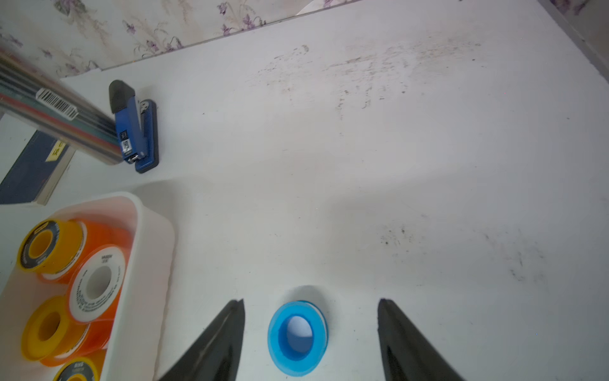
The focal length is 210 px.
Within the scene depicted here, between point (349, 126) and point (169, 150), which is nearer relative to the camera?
point (349, 126)

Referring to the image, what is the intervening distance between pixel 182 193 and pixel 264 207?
0.436 ft

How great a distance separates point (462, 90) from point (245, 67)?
0.357 meters

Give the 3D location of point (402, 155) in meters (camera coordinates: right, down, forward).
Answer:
(0.121, -0.039, 0.268)

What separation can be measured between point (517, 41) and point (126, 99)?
1.966 feet

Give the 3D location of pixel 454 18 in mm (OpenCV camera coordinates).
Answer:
(241, -258, 346)

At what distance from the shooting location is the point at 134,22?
46.6cm

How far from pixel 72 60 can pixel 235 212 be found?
0.635 meters

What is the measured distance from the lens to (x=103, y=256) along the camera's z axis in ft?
0.771

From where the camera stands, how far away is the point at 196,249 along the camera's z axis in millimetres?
273

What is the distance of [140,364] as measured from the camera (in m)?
0.205

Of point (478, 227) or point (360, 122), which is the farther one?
point (360, 122)

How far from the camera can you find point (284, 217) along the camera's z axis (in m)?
0.266

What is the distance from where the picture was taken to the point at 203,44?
46.2cm

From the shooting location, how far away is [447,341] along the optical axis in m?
0.190

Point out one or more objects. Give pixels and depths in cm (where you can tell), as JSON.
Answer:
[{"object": "blue stapler", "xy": [134, 131], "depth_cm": 33.1}, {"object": "clear pencil tube", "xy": [49, 112]}]

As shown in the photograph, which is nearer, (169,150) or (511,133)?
(511,133)

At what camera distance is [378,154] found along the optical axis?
275 mm
